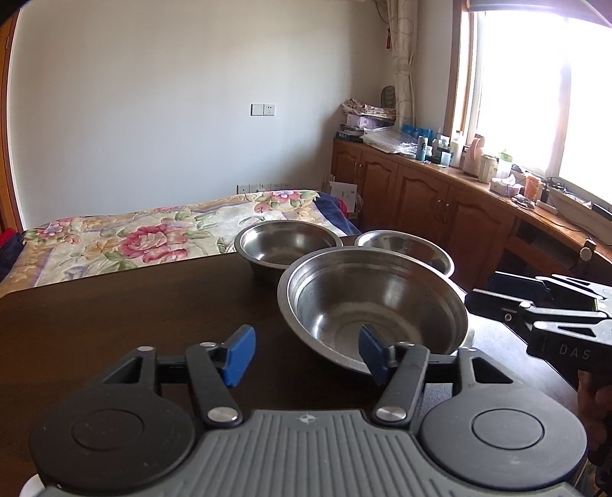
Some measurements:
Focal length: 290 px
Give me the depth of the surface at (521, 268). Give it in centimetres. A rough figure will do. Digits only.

108

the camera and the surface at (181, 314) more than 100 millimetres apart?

yes

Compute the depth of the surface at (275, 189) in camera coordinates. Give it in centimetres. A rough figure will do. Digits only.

213

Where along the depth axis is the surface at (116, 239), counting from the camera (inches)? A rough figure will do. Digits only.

35

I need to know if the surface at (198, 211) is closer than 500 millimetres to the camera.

no

